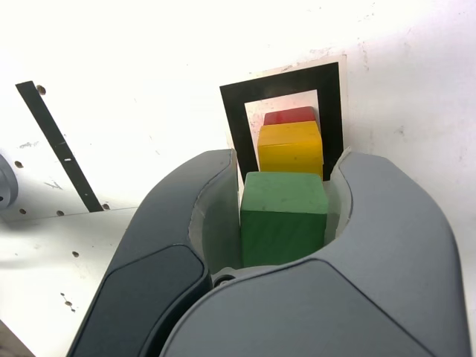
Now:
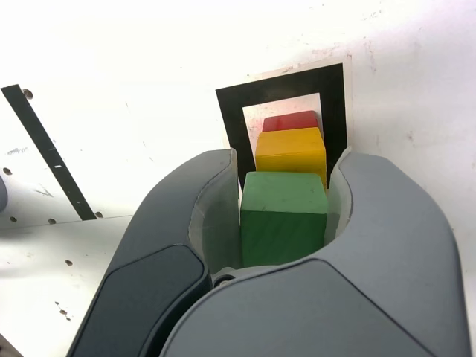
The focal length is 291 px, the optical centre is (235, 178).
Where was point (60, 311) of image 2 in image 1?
[65, 302]
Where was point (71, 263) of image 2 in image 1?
[78, 255]
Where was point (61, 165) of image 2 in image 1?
[71, 158]
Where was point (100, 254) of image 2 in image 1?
[106, 246]
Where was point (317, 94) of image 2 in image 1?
[315, 91]
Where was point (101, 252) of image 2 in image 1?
[107, 243]
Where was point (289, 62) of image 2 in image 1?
[288, 61]
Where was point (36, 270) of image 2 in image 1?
[43, 261]
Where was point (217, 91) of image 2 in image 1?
[221, 87]
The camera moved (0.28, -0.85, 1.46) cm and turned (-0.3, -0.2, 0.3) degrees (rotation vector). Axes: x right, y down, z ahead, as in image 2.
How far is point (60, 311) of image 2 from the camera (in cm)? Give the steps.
Same point in image 1: (65, 302)
Lens distortion: small
With the camera's turn undone = (65, 302) rotated by (0.3, 0.2, -0.3) degrees = (67, 301)
Shift in y = 301 - 311 = -10 px
Pixels from centre = 301 - 178 = 123 px
Depth = (focal length · move down - pixels from centre · move ahead) / shift = (291 · (-0.85) - 123 · 1.46) / (-10) = (-247.35 - 179.58) / (-10) = -426.93 / (-10) = 42.7 cm
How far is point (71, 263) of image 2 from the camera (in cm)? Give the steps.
Same point in image 1: (78, 255)
Lens distortion: small
With the camera's turn undone = (78, 255) rotated by (0.3, 0.2, -0.3) degrees = (80, 254)
Shift in x = 80 - 71 = 9 px, too small to triangulate
Depth by eye ≈ 36.6 cm
